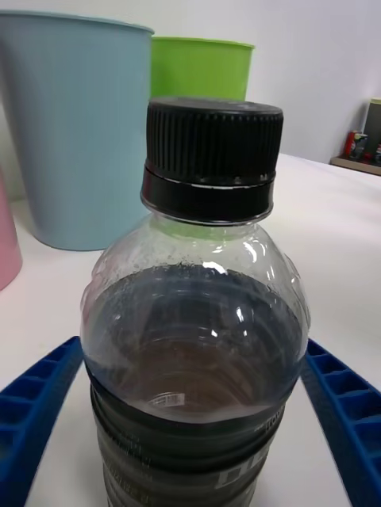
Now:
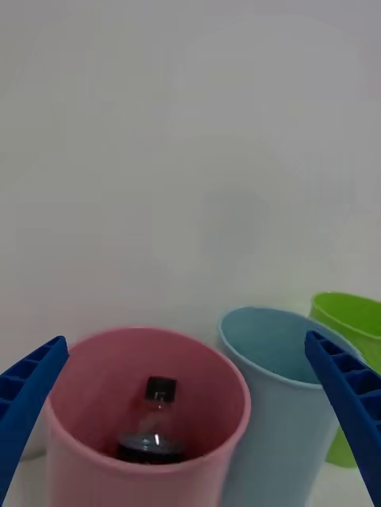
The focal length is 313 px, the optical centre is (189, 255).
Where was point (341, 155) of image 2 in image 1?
out of view
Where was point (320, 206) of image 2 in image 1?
out of view
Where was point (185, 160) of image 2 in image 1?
out of view
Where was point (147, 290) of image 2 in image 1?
out of view
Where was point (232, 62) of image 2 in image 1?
out of view
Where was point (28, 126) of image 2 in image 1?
out of view
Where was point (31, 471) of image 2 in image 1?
out of view
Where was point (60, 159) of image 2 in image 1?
out of view
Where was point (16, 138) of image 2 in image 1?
out of view
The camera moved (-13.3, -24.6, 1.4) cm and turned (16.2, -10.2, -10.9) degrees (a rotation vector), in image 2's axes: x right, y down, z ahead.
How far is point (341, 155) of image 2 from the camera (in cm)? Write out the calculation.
Same point in image 1: out of view, so can't triangulate
Depth ≈ 51.1 cm
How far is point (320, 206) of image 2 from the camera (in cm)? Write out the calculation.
Same point in image 1: out of view, so can't triangulate
Depth ≈ 52.3 cm
